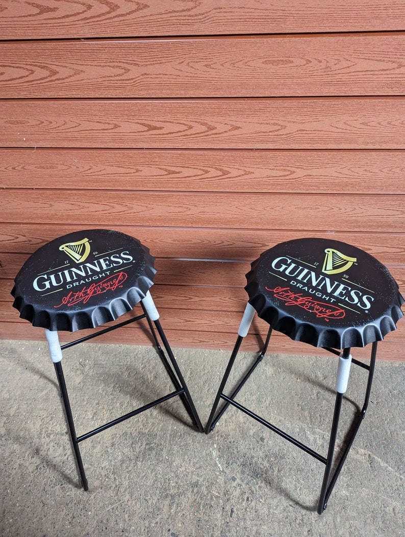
**Question:** Can you estimate how long the bar stool at (317, 318) is?
**Answer:** 0.74 meters

**Question:** In this picture, how far from the camera is the white foam leg grip at (343, 374)?
**Answer:** 1.26 meters

**Question:** Teleop here, how wide is the white foam leg grip at (343, 374) so I can set the jaws?
**Answer:** 0.03 meters

**Question:** How wide is the metal tube leg at (335, 421), so I know how far to open the claw?
**Answer:** 0.02 meters

**Question:** I'm curious how wide the bar stool at (317, 318) is.
**Answer:** 0.41 meters

